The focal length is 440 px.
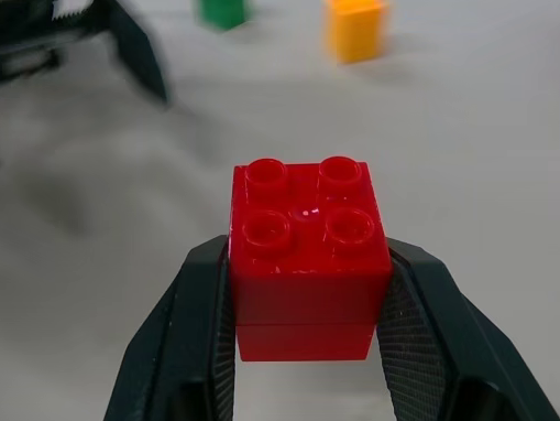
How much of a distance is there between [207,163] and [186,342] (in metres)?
0.184

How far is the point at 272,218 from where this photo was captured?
83 mm

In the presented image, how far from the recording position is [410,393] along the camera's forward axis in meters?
0.072

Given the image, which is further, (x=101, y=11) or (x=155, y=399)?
(x=101, y=11)

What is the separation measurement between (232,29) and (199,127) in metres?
0.127

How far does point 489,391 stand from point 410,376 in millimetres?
14

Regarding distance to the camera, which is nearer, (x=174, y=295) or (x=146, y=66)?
(x=174, y=295)

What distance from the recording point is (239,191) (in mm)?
93

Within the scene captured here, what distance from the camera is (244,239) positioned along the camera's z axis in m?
0.081

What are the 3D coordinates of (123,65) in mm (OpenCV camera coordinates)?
(-73, -68, 200)

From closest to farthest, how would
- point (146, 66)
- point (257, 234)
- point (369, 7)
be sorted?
point (257, 234), point (146, 66), point (369, 7)

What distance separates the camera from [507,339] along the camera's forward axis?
0.065m

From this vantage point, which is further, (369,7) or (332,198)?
(369,7)

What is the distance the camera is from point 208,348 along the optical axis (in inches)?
2.45

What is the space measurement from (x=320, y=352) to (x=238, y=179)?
4.4 centimetres

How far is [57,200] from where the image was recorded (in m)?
0.222

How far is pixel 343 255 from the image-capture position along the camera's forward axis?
0.265 feet

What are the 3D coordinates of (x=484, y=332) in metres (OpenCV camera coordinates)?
(0.030, 0.018, 0.066)

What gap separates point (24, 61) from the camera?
0.716 feet

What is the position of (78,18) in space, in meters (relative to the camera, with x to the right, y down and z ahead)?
(-0.104, -0.100, 0.218)

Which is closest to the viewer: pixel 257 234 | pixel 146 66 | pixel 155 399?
pixel 155 399

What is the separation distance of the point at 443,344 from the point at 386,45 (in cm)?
30.7
